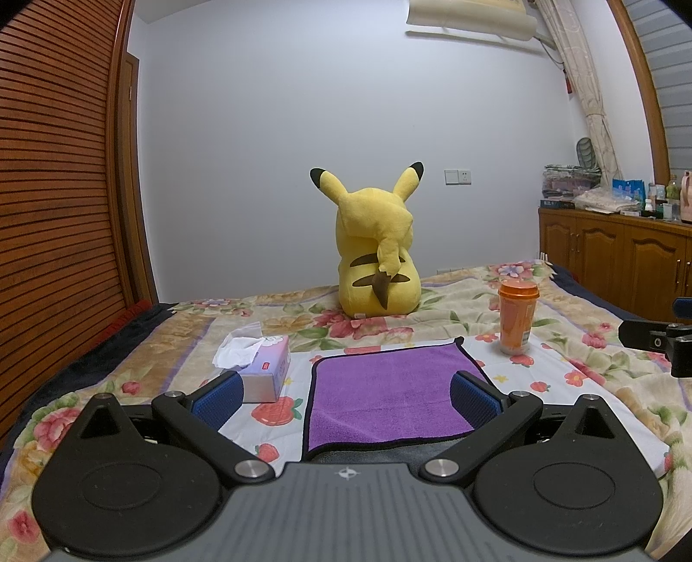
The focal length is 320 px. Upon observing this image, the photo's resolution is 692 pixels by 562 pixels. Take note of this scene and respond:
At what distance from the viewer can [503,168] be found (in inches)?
69.24

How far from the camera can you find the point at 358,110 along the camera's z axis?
1647 millimetres

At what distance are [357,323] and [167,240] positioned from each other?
1.59 metres

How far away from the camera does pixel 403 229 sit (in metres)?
0.82

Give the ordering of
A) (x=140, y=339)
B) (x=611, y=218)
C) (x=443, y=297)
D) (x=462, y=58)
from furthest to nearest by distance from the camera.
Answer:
(x=462, y=58) → (x=611, y=218) → (x=443, y=297) → (x=140, y=339)

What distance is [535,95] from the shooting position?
1.60m

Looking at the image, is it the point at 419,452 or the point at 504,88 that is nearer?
the point at 419,452

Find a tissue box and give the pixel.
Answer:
[264, 368]

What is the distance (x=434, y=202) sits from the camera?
5.966ft

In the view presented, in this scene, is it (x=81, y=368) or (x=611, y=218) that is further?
(x=611, y=218)

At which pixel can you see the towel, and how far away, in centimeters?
(391, 399), 47.0 centimeters

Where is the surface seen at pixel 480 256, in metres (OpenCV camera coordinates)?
(0.831, -0.271, 1.921)

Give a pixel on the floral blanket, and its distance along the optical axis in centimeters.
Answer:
(143, 345), 68.9 centimeters

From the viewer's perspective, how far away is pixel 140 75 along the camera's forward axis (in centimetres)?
143.9

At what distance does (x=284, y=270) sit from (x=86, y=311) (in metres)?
1.30

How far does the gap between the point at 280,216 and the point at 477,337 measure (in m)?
1.44

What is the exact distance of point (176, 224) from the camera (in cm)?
176.7

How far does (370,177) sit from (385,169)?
0.10 meters

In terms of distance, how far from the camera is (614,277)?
1.20m

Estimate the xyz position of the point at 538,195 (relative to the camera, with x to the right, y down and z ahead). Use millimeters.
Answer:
(1259, -691, 1802)
